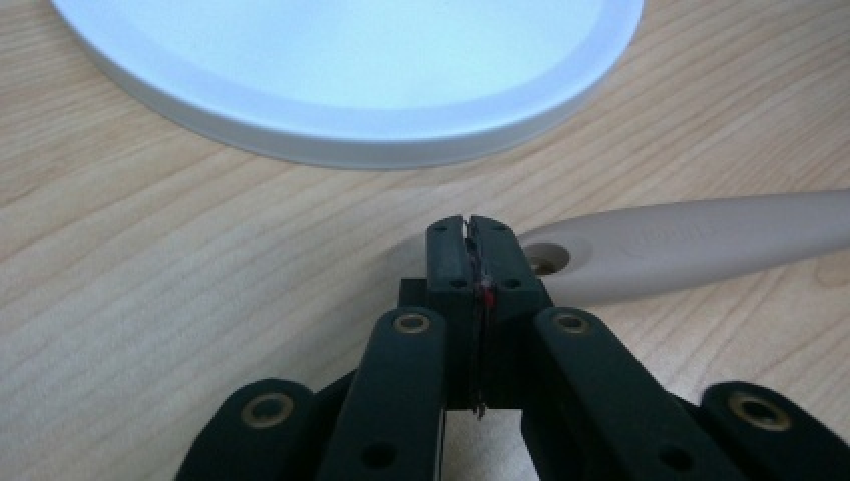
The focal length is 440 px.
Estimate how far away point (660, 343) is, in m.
0.114
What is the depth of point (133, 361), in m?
0.096
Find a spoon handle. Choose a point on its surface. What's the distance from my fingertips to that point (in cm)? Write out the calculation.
Where the fingertips would meet: pixel (462, 269), depth ≈ 11.4 cm
Spoon handle: pixel (692, 243), depth ≈ 10.9 cm
Ahead = object depth − fingertip depth = 10.9 − 11.4 = -0.5 cm
Right of the fingertips ≈ 5.8 cm
Down from the fingertips ≈ -0.7 cm
Distance = √(ahead² + right² + down²) = √((-0.5)² + 5.8² + (-0.7)²) = 5.9 cm
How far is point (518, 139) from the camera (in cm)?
13.2
